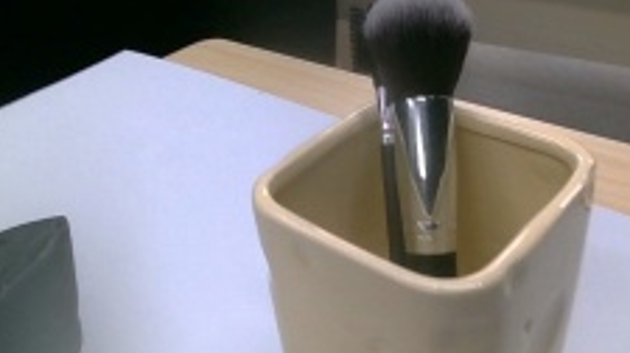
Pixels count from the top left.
**Question:** How wide is the silver ferrule at (424, 113), for grasping purposes? Give it in mm.
**Answer:** Looks like 18 mm.

**Question:** How long is the silver ferrule at (424, 113) physically? Give it in mm.
**Answer:** It comes to about 50 mm.

**Question:** Quick one: depth of the makeup brush at (421, 18)? Give it in mm.
**Answer:** That's 188 mm.

**Question:** dist the silver ferrule at (424, 113) to the makeup brush at (421, 18)? Give it in mm.
**Answer:** They're about 29 mm apart.

